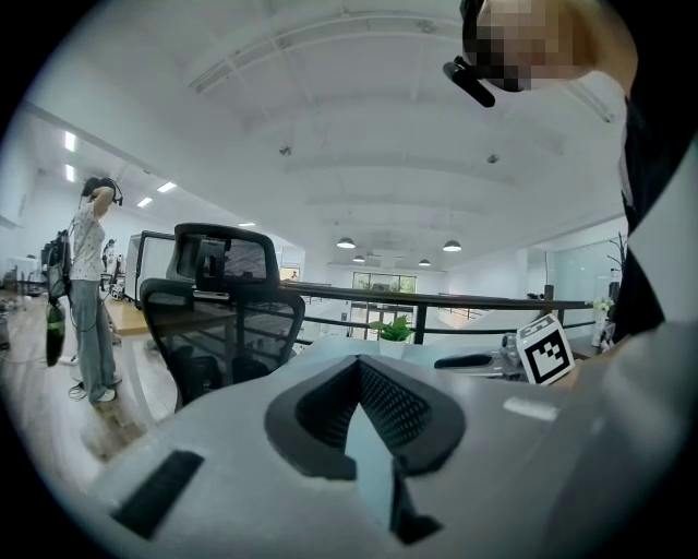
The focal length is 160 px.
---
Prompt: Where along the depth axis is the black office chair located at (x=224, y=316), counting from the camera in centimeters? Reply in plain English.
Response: In this image, the depth of the black office chair located at (x=224, y=316) is roughly 38 cm.

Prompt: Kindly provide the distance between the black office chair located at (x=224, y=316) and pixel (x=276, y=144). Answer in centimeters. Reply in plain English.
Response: Pixel (x=276, y=144) lies at a distance from the black office chair located at (x=224, y=316) of about 348 cm.

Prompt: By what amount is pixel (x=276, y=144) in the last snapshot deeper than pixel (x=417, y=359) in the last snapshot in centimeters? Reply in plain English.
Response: Compared with pixel (x=417, y=359) in the last snapshot, pixel (x=276, y=144) in the last snapshot is farther from the lens by 180 cm.

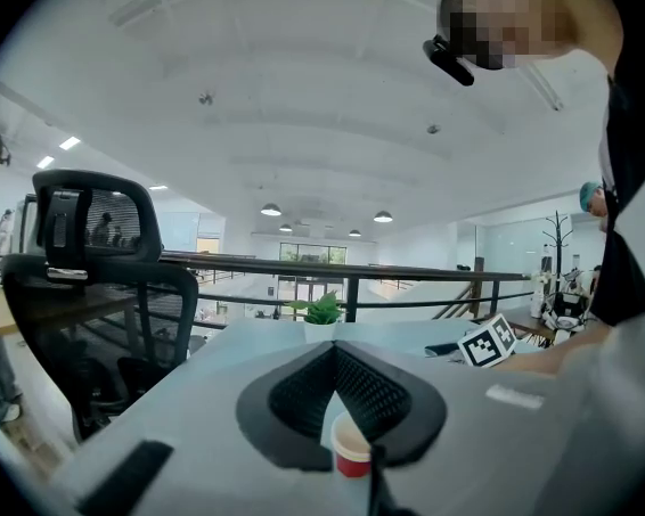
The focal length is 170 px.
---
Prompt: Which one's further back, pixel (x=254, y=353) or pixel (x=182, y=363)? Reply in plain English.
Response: Comparing how far pixel (x=254, y=353) and pixel (x=182, y=363) are from the camera, the farther is pixel (x=254, y=353).

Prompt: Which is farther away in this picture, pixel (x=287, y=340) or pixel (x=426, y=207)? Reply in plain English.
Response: Between pixel (x=287, y=340) and pixel (x=426, y=207), the more distant from the lens is pixel (x=426, y=207).

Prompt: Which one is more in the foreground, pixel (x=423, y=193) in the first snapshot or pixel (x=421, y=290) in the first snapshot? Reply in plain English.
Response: Depth-wise, of pixel (x=423, y=193) in the first snapshot and pixel (x=421, y=290) in the first snapshot, the nearer is pixel (x=423, y=193) in the first snapshot.

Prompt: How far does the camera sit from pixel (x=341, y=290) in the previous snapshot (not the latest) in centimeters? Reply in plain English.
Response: The distance between the lens and pixel (x=341, y=290) in the previous snapshot (not the latest) is 108 cm.

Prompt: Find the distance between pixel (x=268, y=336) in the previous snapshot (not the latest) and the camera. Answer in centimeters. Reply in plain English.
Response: The depth at pixel (x=268, y=336) in the previous snapshot (not the latest) is 47 cm.

